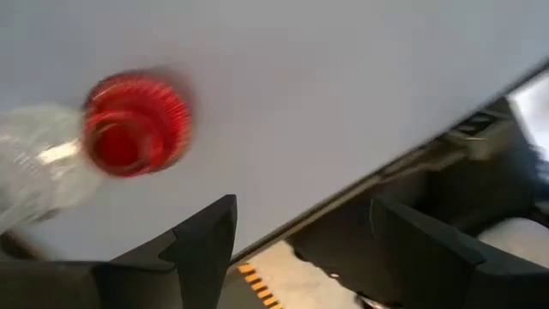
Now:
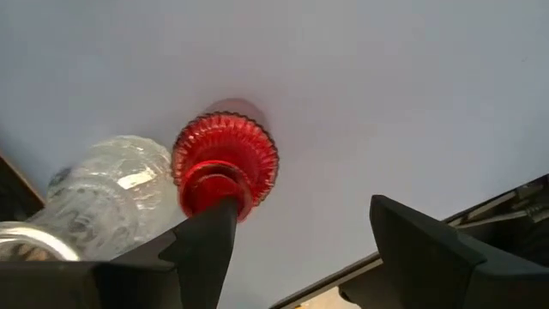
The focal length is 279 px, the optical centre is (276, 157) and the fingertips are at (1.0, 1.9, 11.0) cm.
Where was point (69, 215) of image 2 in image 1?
out of view
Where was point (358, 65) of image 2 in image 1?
[279, 32]
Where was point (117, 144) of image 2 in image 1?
[33, 115]
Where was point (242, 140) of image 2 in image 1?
[156, 101]
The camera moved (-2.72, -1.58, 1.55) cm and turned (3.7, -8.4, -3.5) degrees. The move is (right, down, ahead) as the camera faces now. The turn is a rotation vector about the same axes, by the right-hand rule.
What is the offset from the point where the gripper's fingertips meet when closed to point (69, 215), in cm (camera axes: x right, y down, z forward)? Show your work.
Match in image 1: out of view, so can't triangulate
Depth by eye: about 14.5 cm
Right of the camera: about -11.0 cm
Down from the camera: about 3.0 cm
From the fingertips = (right, down, depth) - fingertips = (-11.0, 3.0, 14.5) - (1.0, 1.9, 11.0) = (-12.0, 1.1, 3.5) cm
If I closed now, would that point be between the fingertips? no
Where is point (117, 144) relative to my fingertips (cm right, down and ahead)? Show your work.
Match in image 1: (33, 115)
Lens distortion: small
With the camera's turn undone = (33, 115) rotated by (-3.7, 8.4, 3.5) degrees = (101, 125)
Disparity in y = 125 - 144 = -19 px
Pixels from centre = 125 - 157 = -32 px
Depth = (focal length * move down - pixels from centre * move ahead) / disparity = (279 * (-1.58) - (-32) * 1.55) / (-19) = (-440.82 - (-49.6)) / (-19) = -391.22 / (-19) = 20.6 cm
Right of the camera: about -11.9 cm
Down from the camera: about -1.0 cm
From the fingertips = (right, down, depth) - fingertips = (-11.9, -1.0, 20.6) - (1.0, 1.9, 11.0) = (-12.9, -2.9, 9.6) cm
If I closed now, would that point be between the fingertips? no
